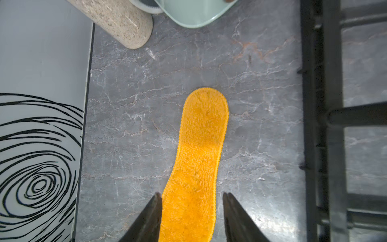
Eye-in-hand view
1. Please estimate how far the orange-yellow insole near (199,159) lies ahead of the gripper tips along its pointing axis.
About 78 millimetres, forward only.
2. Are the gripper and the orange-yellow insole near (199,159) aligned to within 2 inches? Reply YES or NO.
YES.
